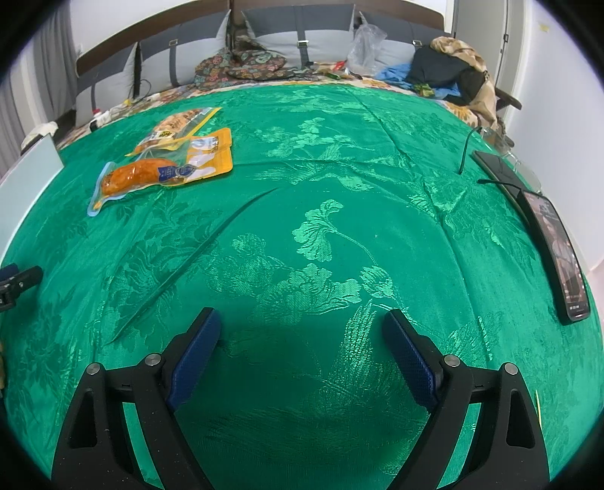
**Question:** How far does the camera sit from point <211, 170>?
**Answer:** roughly 19.6 centimetres

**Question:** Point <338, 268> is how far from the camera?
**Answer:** roughly 13.8 centimetres

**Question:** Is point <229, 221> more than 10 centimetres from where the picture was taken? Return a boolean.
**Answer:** true

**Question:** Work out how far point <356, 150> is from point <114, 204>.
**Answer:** roughly 26.4 centimetres

